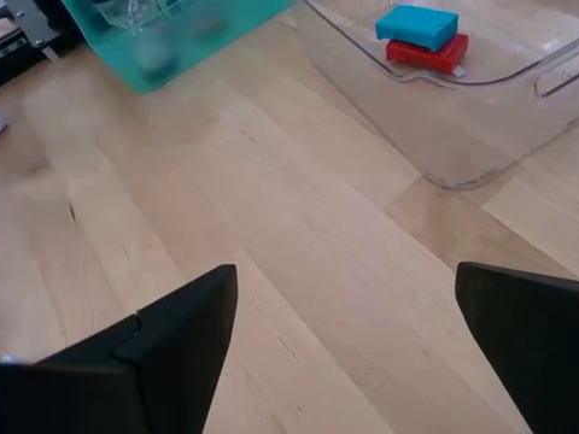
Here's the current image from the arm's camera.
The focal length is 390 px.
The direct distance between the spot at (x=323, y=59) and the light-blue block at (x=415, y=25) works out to 9.8 cm.
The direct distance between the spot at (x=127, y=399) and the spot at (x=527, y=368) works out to 7.3 cm.
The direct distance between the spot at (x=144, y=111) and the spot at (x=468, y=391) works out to 38.4 cm.
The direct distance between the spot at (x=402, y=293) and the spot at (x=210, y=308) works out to 18.5 cm.
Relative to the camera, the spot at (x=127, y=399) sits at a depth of 5.8 cm.
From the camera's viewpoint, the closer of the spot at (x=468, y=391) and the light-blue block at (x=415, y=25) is the spot at (x=468, y=391).
